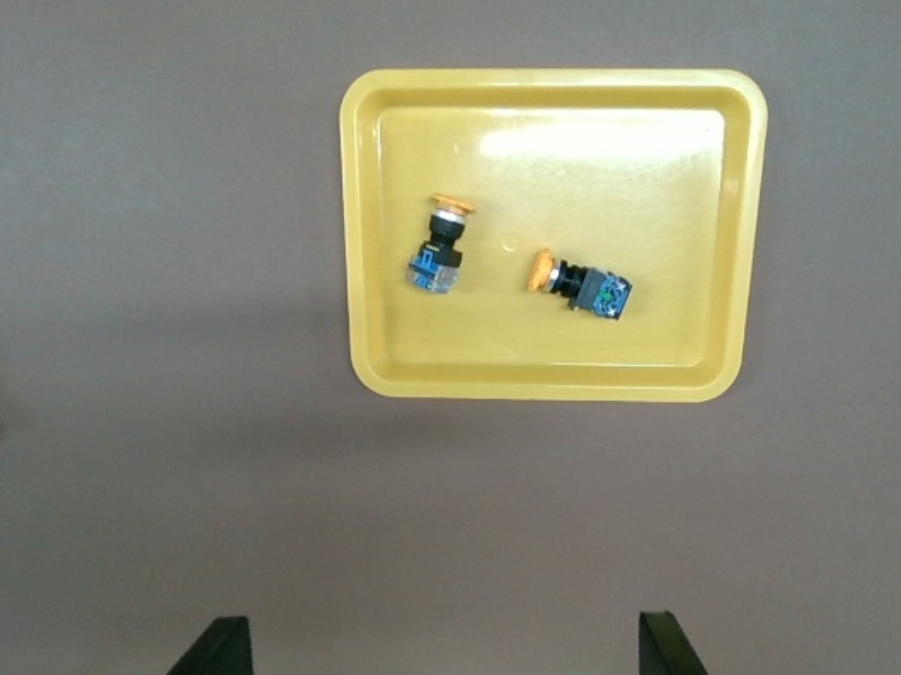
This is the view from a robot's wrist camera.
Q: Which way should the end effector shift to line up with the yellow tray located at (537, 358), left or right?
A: right
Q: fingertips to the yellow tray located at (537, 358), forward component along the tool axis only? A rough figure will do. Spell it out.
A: forty-three centimetres
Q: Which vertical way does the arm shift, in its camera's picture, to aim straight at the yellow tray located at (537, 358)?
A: up
